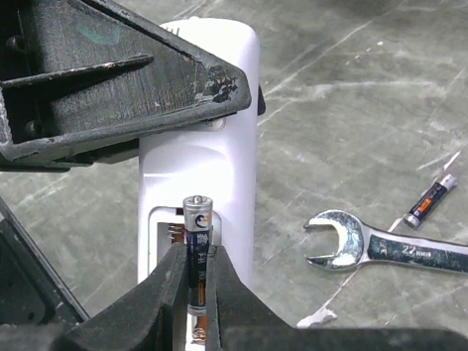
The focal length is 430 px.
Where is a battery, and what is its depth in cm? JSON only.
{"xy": [444, 182], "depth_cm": 28.4}
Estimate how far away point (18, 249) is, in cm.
39.4
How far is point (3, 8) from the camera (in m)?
0.15
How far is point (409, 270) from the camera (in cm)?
28.1
